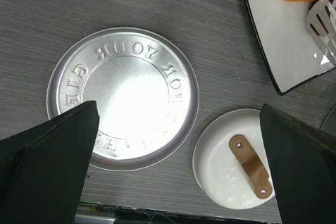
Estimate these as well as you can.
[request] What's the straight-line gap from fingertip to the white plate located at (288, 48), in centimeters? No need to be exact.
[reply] ~17 cm
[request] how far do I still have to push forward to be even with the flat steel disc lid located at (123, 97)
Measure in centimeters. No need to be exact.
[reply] ~7 cm
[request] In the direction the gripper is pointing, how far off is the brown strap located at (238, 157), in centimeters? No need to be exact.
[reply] ~3 cm
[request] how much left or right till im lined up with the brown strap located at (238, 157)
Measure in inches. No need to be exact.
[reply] right by 2 in
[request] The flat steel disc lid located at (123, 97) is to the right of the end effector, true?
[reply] no
